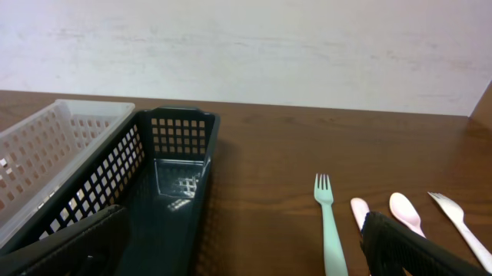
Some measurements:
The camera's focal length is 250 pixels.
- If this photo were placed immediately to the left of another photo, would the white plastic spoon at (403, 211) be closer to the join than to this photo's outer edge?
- yes
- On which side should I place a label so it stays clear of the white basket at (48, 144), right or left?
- right
